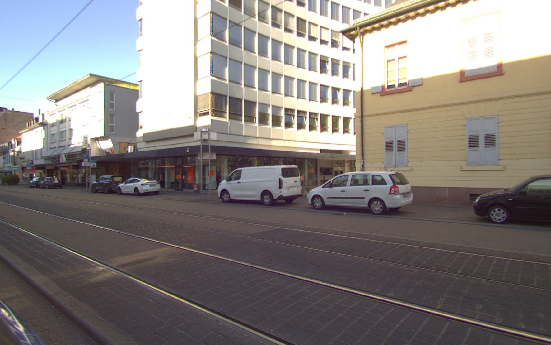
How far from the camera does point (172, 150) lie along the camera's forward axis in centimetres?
2501

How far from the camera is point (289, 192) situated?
1525 cm

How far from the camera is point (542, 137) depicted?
40.2 feet

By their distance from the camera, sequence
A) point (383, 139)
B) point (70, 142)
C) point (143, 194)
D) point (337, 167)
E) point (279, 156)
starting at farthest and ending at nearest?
point (70, 142) → point (337, 167) → point (279, 156) → point (143, 194) → point (383, 139)

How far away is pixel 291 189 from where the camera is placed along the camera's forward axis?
15448 mm

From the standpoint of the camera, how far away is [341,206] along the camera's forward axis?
12.9m

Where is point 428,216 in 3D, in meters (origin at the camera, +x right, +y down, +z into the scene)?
(5.54, 1.55, 11.53)

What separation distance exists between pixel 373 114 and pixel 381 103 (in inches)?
26.7

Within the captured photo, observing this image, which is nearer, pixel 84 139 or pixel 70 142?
pixel 84 139

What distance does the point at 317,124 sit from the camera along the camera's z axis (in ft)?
114

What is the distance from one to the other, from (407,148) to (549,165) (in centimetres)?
508

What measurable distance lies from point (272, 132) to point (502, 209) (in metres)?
22.4

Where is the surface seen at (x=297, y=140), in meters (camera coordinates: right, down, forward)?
(2.33, -3.24, 32.59)

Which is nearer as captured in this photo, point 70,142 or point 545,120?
point 545,120

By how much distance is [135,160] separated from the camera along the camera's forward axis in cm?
3172

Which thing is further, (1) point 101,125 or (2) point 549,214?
(1) point 101,125

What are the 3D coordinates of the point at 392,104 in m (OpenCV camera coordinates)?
(5.80, -3.31, 15.68)

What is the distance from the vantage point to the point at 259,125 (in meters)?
29.2

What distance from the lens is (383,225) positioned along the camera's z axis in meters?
9.92

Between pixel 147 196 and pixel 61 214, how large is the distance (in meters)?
13.5

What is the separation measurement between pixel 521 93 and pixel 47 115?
65.4 m

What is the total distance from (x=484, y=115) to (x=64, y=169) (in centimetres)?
4968

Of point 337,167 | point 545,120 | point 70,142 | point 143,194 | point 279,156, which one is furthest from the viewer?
point 70,142
